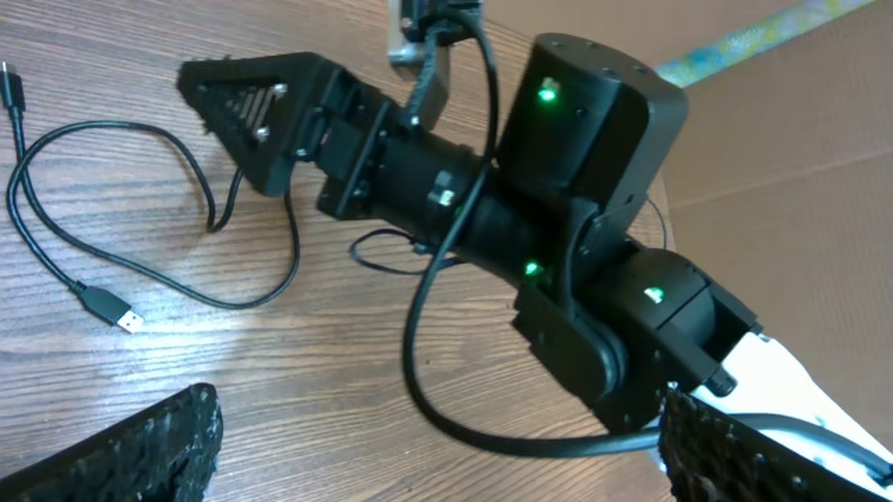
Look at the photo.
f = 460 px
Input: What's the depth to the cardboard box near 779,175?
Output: 0.722 m
